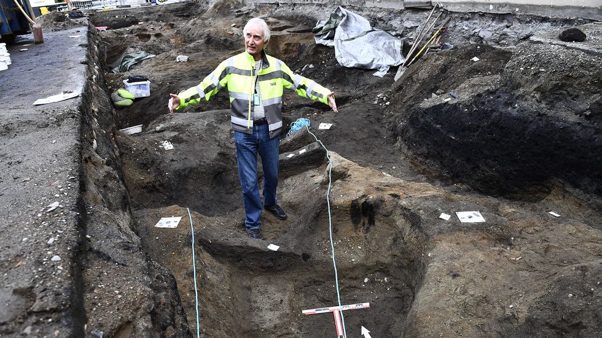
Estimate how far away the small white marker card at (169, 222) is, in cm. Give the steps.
Opposite edges: (154, 226), (181, 217)
Actual span: about 26.4 cm
Apparent span = sqrt((181 - 154)^2 + (226 - 217)^2) = 28 px
Focal length: about 410 px
Depth = focal length * actual span / apparent span = 410 * 26.4 / 28 = 386.6 cm
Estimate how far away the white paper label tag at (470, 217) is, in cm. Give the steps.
Opposite edges: (455, 213), (485, 221)
Actual span: about 27.3 cm
Apparent span = sqrt((485 - 455)^2 + (221 - 213)^2) = 31 px
Depth = focal length * actual span / apparent span = 410 * 27.3 / 31 = 361.1 cm
